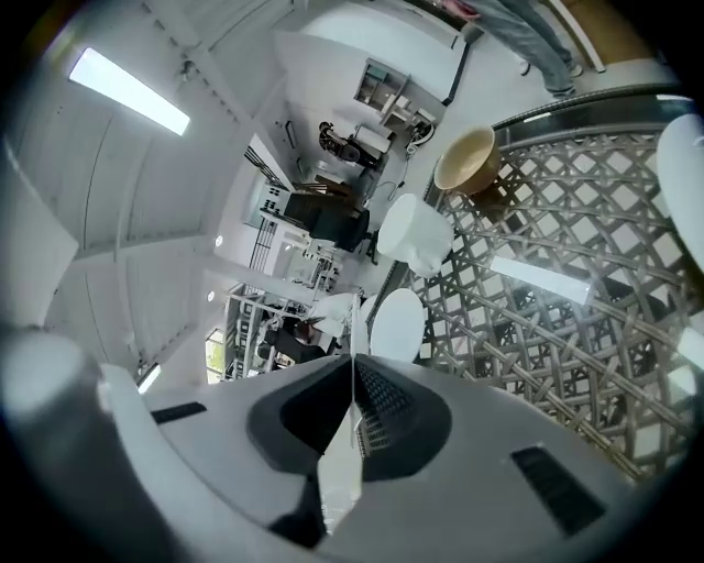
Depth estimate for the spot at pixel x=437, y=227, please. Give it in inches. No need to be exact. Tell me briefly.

The spot at pixel x=437, y=227 has a depth from the camera of 8 in.

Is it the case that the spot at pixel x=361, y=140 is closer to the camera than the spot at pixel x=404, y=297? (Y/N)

N

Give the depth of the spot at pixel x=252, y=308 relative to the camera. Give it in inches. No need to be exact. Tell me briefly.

From the lens, the spot at pixel x=252, y=308 is about 88 in away.

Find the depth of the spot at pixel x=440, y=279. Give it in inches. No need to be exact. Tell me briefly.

Along the camera's viewing axis, the spot at pixel x=440, y=279 is 9 in out.

